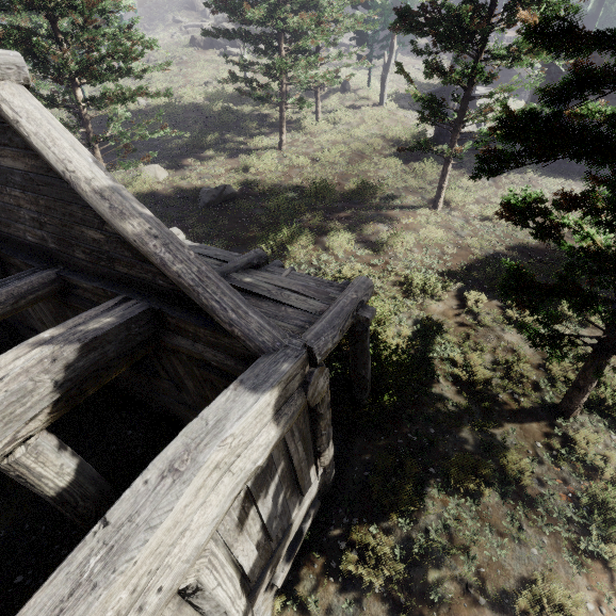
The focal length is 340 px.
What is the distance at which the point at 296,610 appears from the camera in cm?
546

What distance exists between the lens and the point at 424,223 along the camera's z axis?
14.1m

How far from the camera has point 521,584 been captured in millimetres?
5420

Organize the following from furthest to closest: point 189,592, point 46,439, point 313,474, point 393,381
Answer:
point 393,381 → point 313,474 → point 46,439 → point 189,592

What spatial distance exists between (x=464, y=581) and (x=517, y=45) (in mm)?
14932

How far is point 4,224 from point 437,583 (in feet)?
30.7

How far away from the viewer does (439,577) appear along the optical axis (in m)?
5.54

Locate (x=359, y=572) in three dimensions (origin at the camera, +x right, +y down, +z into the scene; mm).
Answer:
(855, 4315, 5605)

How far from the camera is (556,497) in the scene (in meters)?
6.41

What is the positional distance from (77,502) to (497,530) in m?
6.71

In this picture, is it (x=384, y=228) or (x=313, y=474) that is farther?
(x=384, y=228)

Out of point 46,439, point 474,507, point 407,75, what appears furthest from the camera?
point 407,75

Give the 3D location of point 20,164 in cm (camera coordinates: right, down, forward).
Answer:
(-404, -203, 489)

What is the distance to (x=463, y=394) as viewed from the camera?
26.7 ft

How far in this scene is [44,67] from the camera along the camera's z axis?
417 inches

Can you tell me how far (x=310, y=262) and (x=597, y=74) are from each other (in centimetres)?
888

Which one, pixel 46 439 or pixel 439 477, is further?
pixel 439 477

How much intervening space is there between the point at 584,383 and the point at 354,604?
247 inches

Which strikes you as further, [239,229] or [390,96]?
[390,96]

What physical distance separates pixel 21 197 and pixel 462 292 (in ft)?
36.4

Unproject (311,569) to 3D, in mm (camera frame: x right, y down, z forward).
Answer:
(75, 4425, 5839)

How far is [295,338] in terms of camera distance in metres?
4.13

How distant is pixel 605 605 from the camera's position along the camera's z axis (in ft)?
17.4
